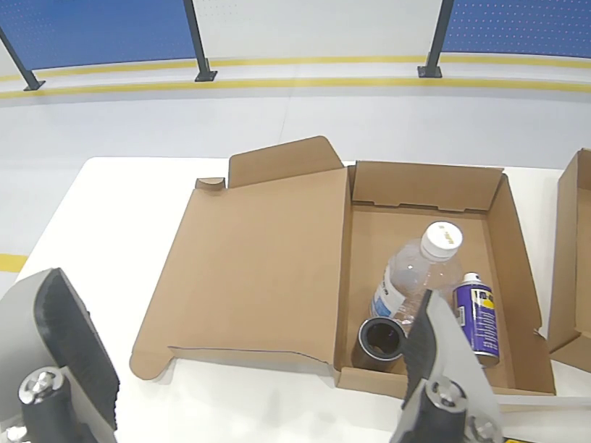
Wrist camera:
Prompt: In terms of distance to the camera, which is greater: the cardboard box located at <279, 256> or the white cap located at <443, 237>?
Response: The cardboard box.

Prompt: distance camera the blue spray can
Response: 15.7 inches.

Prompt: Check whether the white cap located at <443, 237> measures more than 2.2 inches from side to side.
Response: Nope.

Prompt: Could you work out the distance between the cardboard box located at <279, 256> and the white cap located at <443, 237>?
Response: 8.6 inches.

